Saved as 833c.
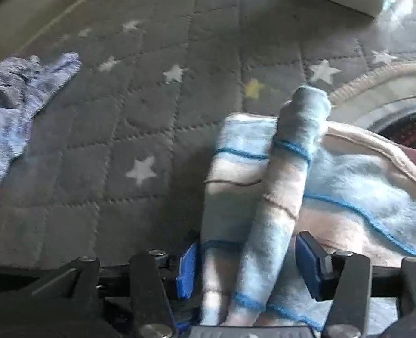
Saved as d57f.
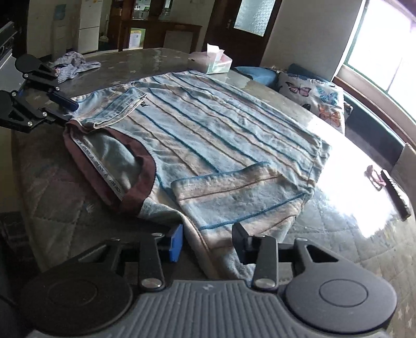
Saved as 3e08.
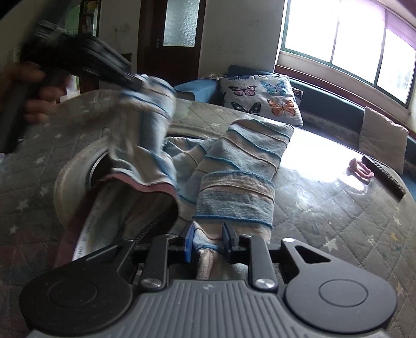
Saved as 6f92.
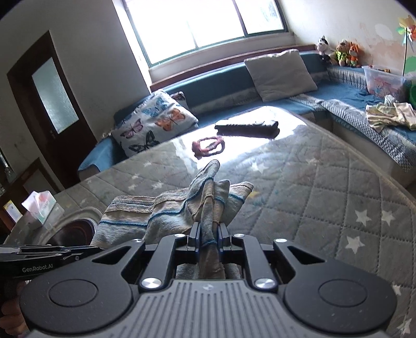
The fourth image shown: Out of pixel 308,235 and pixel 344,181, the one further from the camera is pixel 344,181.
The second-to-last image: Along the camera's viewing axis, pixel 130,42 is 188.2 cm out.
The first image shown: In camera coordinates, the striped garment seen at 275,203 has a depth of 13.1 cm.
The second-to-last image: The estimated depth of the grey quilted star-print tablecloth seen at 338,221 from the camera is 22.7 cm.
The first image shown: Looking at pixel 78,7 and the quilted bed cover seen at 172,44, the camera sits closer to the quilted bed cover seen at 172,44.
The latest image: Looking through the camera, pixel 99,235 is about 21.5 cm away.
